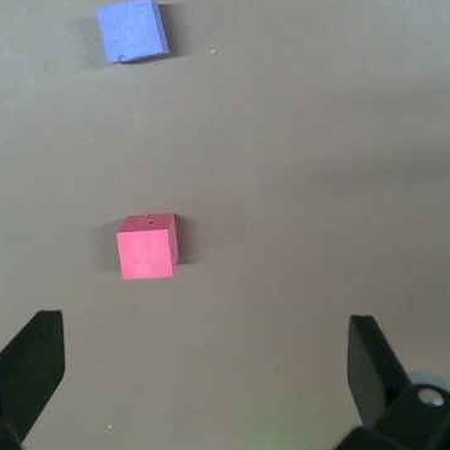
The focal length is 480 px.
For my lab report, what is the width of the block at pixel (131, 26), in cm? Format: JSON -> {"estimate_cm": 6.5}
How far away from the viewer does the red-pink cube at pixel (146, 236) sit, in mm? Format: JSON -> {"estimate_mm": 559}
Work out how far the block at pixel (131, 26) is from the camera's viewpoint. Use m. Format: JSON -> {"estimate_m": 0.514}
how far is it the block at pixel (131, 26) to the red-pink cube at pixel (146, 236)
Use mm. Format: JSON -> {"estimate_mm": 235}
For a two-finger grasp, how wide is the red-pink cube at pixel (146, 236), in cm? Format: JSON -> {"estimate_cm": 6.6}
